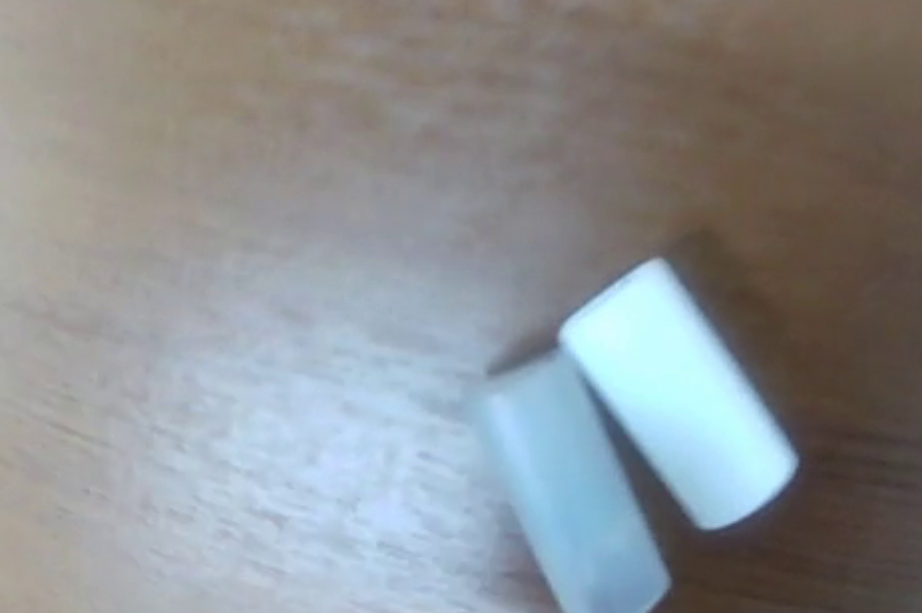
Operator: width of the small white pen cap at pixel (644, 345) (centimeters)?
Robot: 1.6 centimeters
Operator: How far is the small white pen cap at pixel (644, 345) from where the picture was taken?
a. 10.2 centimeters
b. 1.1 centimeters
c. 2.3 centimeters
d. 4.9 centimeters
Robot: a
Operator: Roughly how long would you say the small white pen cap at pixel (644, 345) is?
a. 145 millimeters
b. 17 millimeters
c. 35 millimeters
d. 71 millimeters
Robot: c
